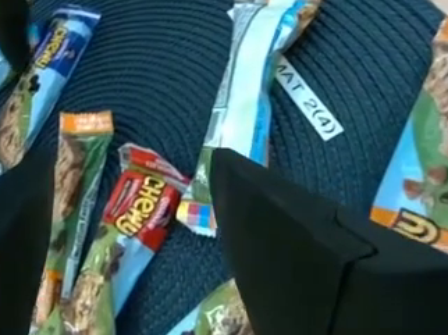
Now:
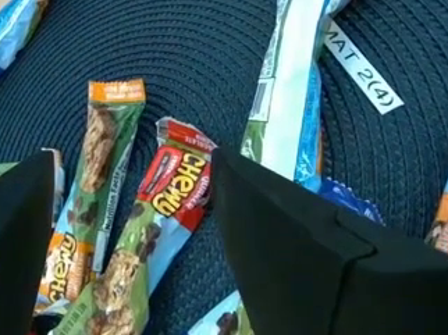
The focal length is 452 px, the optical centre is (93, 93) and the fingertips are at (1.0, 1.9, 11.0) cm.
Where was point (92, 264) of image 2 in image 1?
[61, 292]
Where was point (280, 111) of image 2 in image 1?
[231, 138]
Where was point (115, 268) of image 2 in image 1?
[81, 288]
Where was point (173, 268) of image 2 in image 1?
[137, 291]
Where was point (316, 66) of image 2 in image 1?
[267, 96]
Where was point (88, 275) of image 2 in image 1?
[57, 302]
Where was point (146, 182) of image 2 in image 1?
[110, 205]
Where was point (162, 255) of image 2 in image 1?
[126, 275]
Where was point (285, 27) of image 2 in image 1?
[238, 60]
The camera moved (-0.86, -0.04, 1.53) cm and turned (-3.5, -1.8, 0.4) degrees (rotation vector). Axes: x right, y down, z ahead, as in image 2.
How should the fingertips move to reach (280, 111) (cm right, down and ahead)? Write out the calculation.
Match in image 1: (231, 138)
Lens distortion: small
Without the rotation = (231, 138) rotated by (3.5, 1.8, -0.4) degrees = (246, 110)
Shift in x = 246 - 280 = -34 px
Pixels from centre = 246 - 93 = 153 px
Depth = (focal length * move right - pixels from centre * move ahead) / shift = (452 * (-0.86) - 153 * 1.53) / (-34) = (-388.72 - 234.09) / (-34) = -622.81 / (-34) = 18.3 cm
Right of the camera = (x - centre x) * depth / focal length = (280 - 93) * 18.3 / 452 = 7.6 cm
Down from the camera = (y - centre y) * depth / focal length = (111 - 93) * 18.3 / 452 = 0.7 cm
Offset = (right, down, depth) - fingertips = (7.6, 0.7, 18.3) - (1.0, 1.9, 11.0) = (6.6, -1.2, 7.3) cm
Would the fingertips close on that exact spot? no
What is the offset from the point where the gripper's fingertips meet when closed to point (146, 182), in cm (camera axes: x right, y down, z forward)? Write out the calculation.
Match in image 1: (110, 205)
Lens distortion: small
Without the rotation = (110, 205) rotated by (3.5, 1.8, -0.4) degrees = (125, 176)
Shift in x = 125 - 146 = -21 px
Pixels from centre = 125 - 93 = 32 px
Depth = (focal length * move right - pixels from centre * move ahead) / shift = (452 * (-0.86) - 32 * 1.53) / (-21) = (-388.72 - 48.96) / (-21) = -437.68 / (-21) = 20.8 cm
Right of the camera = (x - centre x) * depth / focal length = (146 - 93) * 20.8 / 452 = 2.4 cm
Down from the camera = (y - centre y) * depth / focal length = (182 - 93) * 20.8 / 452 = 4.1 cm
Offset = (right, down, depth) - fingertips = (2.4, 4.1, 20.8) - (1.0, 1.9, 11.0) = (1.4, 2.2, 9.8) cm
Would the fingertips close on that exact spot? no
